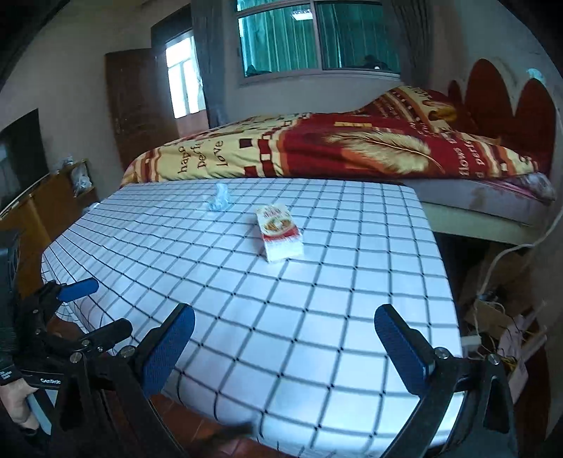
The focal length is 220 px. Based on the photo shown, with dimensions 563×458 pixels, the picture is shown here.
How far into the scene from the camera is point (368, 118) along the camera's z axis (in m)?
0.834

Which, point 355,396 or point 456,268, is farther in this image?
point 456,268

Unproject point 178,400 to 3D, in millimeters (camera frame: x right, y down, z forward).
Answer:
(-104, 155, 153)

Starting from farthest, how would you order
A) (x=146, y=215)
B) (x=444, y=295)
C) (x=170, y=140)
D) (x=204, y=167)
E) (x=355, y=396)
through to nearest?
(x=170, y=140) → (x=204, y=167) → (x=146, y=215) → (x=444, y=295) → (x=355, y=396)

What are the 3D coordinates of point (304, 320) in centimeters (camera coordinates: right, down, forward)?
(2.1, 8.0, 21.4)

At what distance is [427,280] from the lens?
0.739ft

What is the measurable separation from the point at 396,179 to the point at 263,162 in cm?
38.0

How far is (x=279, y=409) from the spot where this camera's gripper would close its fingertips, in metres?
0.102

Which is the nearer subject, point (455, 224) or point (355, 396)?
point (355, 396)

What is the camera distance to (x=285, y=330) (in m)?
0.207

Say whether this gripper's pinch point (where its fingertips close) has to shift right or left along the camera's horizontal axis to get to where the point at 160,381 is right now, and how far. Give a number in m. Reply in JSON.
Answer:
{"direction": "left", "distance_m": 0.051}

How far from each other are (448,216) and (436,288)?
479 millimetres

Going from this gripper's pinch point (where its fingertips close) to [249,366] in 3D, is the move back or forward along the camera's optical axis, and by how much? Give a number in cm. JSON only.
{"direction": "forward", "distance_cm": 4.8}

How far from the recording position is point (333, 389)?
14.9 centimetres

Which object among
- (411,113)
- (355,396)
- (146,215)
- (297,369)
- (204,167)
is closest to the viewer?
(355,396)

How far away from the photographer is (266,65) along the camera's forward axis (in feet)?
5.393

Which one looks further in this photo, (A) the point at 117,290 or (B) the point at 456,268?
(B) the point at 456,268

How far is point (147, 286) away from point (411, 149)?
67.6 centimetres

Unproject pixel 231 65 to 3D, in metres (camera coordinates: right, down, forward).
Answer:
(-0.549, -1.850, 1.649)

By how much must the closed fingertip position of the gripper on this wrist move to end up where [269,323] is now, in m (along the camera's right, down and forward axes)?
(-0.016, 0.048, 0.087)

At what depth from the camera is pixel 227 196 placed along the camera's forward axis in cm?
47.3

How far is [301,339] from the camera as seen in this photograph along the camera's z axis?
0.196 m

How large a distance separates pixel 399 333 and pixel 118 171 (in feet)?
9.050

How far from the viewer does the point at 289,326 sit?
21.1cm

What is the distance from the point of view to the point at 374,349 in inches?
6.80

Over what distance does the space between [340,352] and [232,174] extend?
0.608 m

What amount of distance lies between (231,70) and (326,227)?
7.545ft
